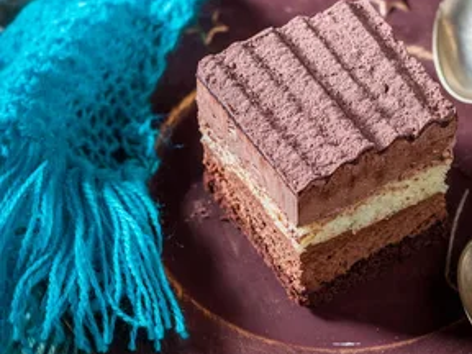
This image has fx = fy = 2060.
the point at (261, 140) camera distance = 58.7 cm
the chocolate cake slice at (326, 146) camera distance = 58.4 cm
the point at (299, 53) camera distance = 61.1 cm
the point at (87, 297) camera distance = 60.3 cm
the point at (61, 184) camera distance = 62.7 cm
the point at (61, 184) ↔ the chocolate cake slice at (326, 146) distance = 9.3 cm
